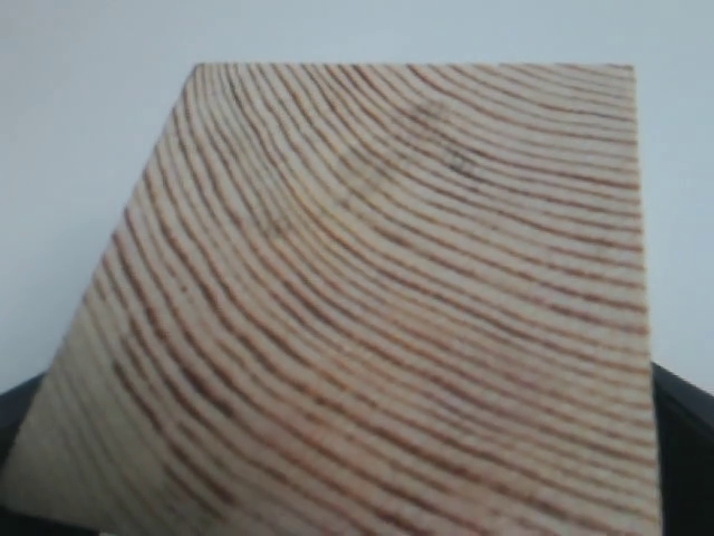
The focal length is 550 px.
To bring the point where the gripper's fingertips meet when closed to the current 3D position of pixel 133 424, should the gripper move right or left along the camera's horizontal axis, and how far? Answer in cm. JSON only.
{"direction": "left", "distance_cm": 2.8}

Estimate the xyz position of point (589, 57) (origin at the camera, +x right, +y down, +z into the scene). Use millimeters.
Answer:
(82, -66, 194)

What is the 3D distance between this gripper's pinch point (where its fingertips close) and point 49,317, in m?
0.12

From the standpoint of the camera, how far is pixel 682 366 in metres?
0.14

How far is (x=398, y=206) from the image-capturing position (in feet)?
0.26

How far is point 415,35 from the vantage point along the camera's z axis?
0.22 meters

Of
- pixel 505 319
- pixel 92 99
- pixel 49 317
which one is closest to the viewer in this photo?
pixel 505 319

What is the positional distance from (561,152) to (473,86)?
0.02 m

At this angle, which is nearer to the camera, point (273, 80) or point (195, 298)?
point (195, 298)

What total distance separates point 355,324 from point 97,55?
0.24 m

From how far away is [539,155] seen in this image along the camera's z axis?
0.264 ft

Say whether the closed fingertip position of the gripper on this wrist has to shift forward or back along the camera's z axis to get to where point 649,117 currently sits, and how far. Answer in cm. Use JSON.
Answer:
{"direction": "forward", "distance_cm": 5.6}

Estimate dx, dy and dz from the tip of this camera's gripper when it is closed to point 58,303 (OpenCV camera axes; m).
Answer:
(-0.100, -0.015, 0.063)

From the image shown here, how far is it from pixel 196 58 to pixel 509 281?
205 mm

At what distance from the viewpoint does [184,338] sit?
0.234 feet

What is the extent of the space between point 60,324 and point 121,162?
2.61 inches

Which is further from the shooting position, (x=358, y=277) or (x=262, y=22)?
(x=262, y=22)

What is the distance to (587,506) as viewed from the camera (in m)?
0.06

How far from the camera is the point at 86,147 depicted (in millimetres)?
219

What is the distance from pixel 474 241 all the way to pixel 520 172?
0.045ft

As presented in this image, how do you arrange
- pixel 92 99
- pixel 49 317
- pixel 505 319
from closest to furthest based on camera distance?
pixel 505 319 < pixel 49 317 < pixel 92 99

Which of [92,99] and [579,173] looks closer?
[579,173]

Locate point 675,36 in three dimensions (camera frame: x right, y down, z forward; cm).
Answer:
(11.0, -7.2, 19.0)

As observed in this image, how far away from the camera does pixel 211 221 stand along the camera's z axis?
81mm

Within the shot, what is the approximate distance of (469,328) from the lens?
6.8 centimetres

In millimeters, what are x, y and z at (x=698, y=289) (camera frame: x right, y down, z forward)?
(91, 12, 147)
